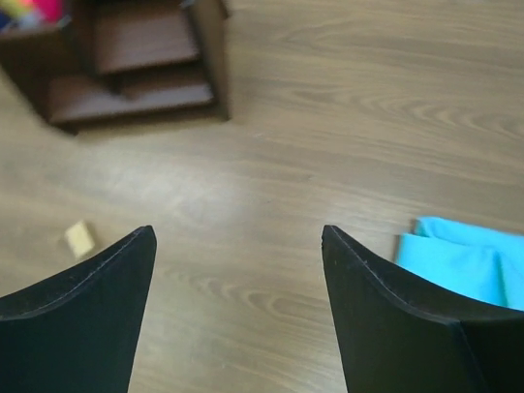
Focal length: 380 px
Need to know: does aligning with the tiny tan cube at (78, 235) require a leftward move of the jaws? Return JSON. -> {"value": true}
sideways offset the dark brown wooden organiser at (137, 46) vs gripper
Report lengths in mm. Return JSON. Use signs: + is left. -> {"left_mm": 94}
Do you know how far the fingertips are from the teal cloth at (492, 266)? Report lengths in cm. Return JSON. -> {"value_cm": 26.6}
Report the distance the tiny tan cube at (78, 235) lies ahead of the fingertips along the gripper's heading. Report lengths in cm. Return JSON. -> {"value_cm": 13.0}
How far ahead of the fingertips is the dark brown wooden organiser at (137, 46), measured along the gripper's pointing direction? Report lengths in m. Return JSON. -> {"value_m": 0.226}
